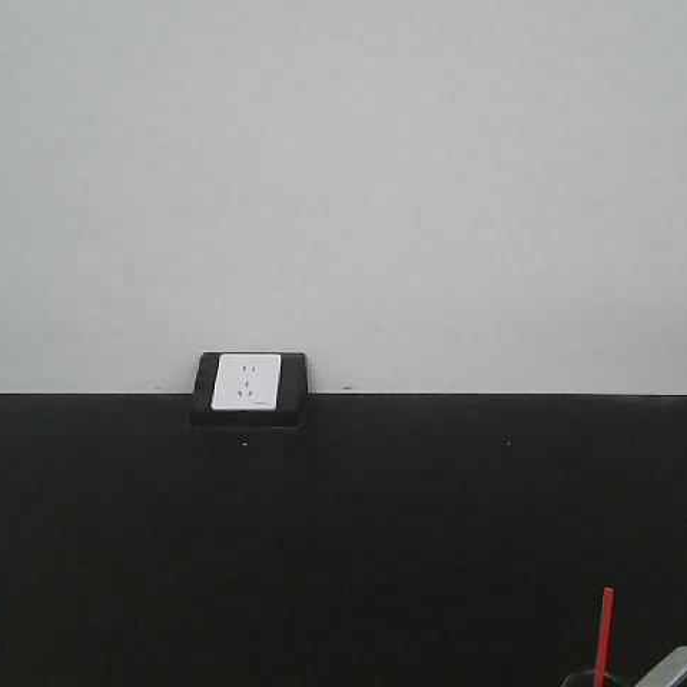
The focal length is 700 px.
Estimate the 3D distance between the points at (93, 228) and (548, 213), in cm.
60.9
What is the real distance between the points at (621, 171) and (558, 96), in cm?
12.7
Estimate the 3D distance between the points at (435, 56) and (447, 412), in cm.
47.6
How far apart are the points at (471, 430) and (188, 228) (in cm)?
46.8
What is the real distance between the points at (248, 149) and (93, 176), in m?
0.208
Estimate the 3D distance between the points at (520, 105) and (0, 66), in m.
0.631
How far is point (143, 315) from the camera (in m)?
0.998
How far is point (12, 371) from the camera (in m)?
1.026
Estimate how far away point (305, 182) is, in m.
0.917
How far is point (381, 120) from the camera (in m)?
0.880
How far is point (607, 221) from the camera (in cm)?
93.8
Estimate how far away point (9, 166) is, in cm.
90.2
